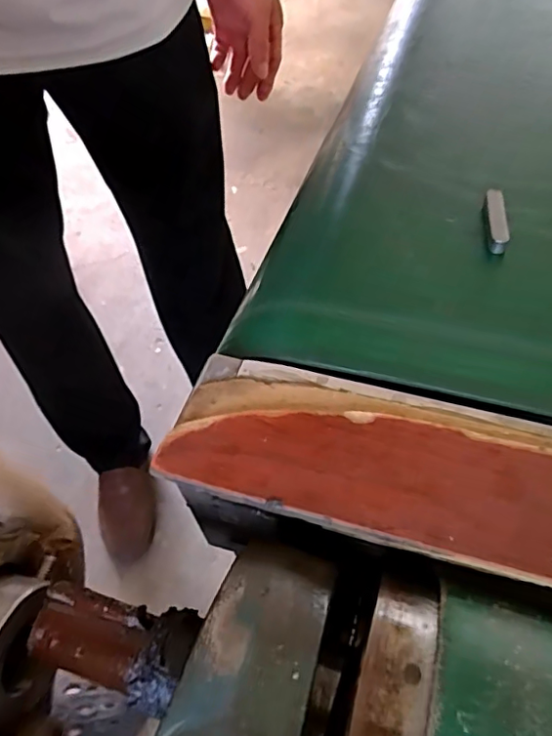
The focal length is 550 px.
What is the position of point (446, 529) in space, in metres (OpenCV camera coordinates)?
(0.042, 0.040, 0.135)

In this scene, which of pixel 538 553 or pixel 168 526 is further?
pixel 168 526

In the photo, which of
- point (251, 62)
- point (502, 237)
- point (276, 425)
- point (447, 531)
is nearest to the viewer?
point (447, 531)

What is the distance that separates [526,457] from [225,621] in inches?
3.42

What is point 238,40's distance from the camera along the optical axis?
0.66 metres

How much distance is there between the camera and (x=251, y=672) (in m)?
0.12

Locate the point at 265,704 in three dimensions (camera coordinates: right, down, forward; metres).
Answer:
(-0.002, 0.068, 0.112)

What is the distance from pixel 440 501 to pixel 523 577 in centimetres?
2.5

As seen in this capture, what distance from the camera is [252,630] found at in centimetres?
12.1

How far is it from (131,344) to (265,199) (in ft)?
1.99

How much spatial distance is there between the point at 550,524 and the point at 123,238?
4.969ft

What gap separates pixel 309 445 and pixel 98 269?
145.7cm

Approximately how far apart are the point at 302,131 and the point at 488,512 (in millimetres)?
1881

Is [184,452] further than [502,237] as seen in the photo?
No

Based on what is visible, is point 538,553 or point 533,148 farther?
point 533,148

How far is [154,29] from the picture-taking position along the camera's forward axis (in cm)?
54.6

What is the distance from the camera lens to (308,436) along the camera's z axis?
0.15m

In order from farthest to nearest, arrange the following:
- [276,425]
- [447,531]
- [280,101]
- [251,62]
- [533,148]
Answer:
[280,101], [251,62], [533,148], [276,425], [447,531]

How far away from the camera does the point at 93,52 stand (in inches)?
20.64

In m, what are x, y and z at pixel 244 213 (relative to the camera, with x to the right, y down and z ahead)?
(-0.091, -0.458, 1.641)

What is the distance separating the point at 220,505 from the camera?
0.581ft

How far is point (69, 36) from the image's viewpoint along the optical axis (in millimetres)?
500

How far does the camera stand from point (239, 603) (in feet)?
0.41
